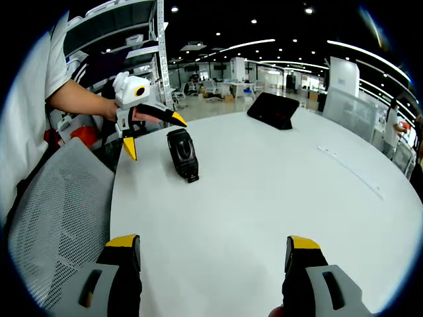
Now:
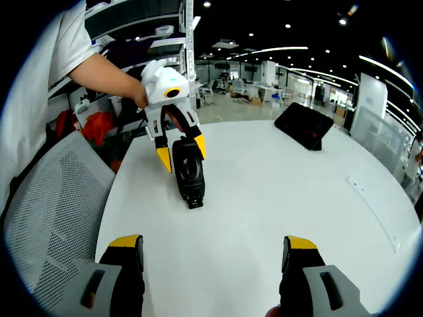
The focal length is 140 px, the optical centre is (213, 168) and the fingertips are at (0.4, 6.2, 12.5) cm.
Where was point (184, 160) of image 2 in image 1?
[180, 142]
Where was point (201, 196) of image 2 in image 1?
[196, 171]
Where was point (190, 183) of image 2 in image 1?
[186, 162]
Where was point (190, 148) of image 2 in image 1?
[182, 135]
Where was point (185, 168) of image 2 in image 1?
[182, 148]
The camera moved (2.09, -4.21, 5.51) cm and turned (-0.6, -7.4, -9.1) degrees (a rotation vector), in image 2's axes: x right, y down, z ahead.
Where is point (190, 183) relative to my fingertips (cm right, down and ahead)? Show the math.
Match in image 1: (186, 162)
Lens distortion: small
Without the rotation = (186, 162) rotated by (0.6, 7.4, 9.1) degrees = (206, 158)
Parallax in y = 158 - 183 = -25 px
Pixels from centre = 158 - 168 = -10 px
Depth = (focal length * move down - pixels from centre * move ahead) / parallax = (140 * (-4.21) - (-10) * 5.51) / (-25) = (-589.4 - (-55.1)) / (-25) = -534.3 / (-25) = 21.4 cm
Right of the camera = (x - centre x) * depth / focal length = (190 - 213) * 21.4 / 140 = -3.5 cm
Down from the camera = (y - centre y) * depth / focal length = (183 - 168) * 21.4 / 140 = 2.3 cm
From the fingertips = (right, down, depth) - fingertips = (-3.5, 2.3, 21.4) - (0.4, 6.2, 12.5) = (-3.9, -3.9, 8.9) cm
Between the fingers? no
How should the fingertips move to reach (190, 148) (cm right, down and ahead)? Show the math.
Match in image 1: (182, 135)
Lens distortion: small
Without the rotation = (182, 135) rotated by (0.6, 7.4, 9.1) degrees = (206, 131)
Parallax in y = 131 - 148 = -17 px
Pixels from centre = 131 - 168 = -37 px
Depth = (focal length * move down - pixels from centre * move ahead) / parallax = (140 * (-4.21) - (-37) * 5.51) / (-17) = (-589.4 - (-203.87)) / (-17) = -385.53 / (-17) = 22.7 cm
Right of the camera = (x - centre x) * depth / focal length = (190 - 213) * 22.7 / 140 = -3.7 cm
Down from the camera = (y - centre y) * depth / focal length = (148 - 168) * 22.7 / 140 = -3.2 cm
From the fingertips = (right, down, depth) - fingertips = (-3.7, -3.2, 22.7) - (0.4, 6.2, 12.5) = (-4.1, -9.4, 10.2) cm
Between the fingers? no
